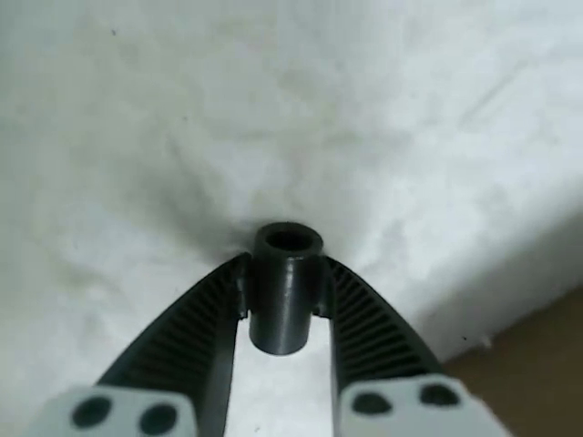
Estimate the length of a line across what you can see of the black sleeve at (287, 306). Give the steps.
Physical span ~ 4.3 cm
Opposite edges: (287, 222), (287, 354)
Span in the image = 354 - 222 = 132 px
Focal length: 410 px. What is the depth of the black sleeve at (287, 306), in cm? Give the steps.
Depth = focal length * physical span / span in the image = 410 * 4.3 / 132 = 13.4 cm
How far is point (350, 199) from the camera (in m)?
0.134
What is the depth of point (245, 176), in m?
0.130
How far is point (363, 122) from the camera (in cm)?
12.2
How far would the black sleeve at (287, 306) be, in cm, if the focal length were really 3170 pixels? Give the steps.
Depth = focal length * physical span / span in the image = 3170 * 4.3 / 132 = 103.3 cm
